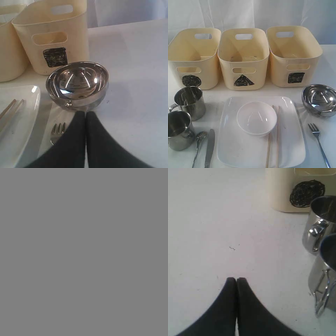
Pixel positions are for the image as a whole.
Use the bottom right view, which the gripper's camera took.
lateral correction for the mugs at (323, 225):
right
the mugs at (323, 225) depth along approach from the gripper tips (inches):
5.9
